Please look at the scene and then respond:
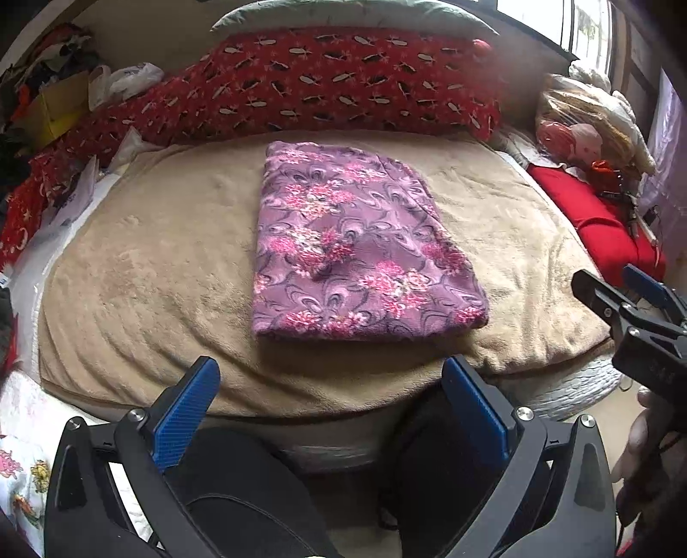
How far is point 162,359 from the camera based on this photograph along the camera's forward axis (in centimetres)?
22.0

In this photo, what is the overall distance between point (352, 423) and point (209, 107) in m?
0.727

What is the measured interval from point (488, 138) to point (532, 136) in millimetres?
344

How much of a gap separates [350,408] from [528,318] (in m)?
0.226

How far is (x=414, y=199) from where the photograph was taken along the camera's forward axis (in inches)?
11.79

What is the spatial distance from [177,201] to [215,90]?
36.9 centimetres

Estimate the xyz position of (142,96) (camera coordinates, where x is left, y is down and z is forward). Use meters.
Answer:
(0.525, -0.510, 0.444)

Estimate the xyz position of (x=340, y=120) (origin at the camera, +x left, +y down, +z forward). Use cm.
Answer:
(-1.7, -40.8, 57.8)

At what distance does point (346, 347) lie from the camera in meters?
0.234

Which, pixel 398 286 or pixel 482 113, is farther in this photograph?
pixel 482 113

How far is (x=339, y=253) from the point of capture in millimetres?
247

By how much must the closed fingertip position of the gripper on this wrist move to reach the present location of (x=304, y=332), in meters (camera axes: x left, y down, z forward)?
(0.023, 0.004, 0.077)

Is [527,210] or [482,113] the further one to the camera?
[482,113]

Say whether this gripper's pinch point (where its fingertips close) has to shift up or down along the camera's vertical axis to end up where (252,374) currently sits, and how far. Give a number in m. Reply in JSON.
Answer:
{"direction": "down", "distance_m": 0.049}

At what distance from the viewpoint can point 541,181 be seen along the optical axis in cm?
55.6

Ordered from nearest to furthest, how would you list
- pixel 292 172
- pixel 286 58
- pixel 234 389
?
1. pixel 234 389
2. pixel 292 172
3. pixel 286 58

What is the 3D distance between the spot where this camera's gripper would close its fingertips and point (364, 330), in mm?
89

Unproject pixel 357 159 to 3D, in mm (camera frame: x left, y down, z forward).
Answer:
(-35, -182, 361)

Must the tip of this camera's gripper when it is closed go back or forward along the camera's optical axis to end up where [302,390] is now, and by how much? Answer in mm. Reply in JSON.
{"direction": "forward", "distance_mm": 90}

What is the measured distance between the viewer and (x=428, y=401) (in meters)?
0.230

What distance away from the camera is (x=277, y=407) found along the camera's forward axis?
217mm

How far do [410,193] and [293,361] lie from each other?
237 millimetres

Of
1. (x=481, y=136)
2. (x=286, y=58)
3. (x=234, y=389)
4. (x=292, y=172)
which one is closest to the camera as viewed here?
(x=234, y=389)

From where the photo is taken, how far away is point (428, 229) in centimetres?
27.6

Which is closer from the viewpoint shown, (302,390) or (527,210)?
(302,390)

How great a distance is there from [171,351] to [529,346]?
37.7cm

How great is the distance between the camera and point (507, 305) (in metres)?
0.260
